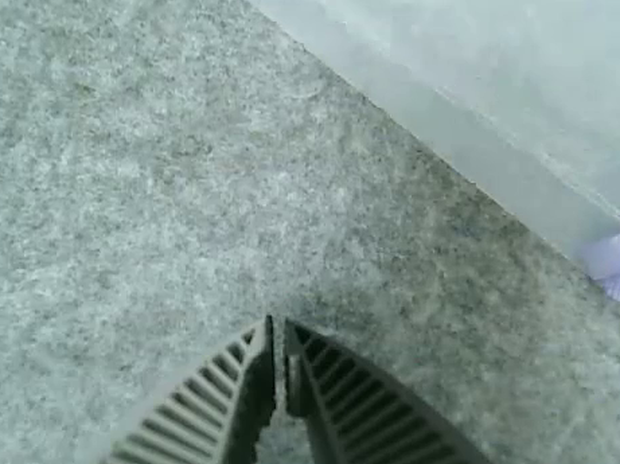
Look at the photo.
i need the depth for the point at (85, 31)
I need it in cm.
16.4 centimeters
Find the distance between the point at (587, 353) and the point at (144, 12). I need it in cm.
15.1 centimeters
Please determine how far apart the point at (85, 31) and the point at (326, 245) are. I need it in cm.
8.5 centimeters
Between the point at (160, 93) and the point at (550, 347), how far is it (cm)?
12.4 centimeters
How far off is the point at (318, 26) from whoever took this picture (cm)?
17.5 centimeters
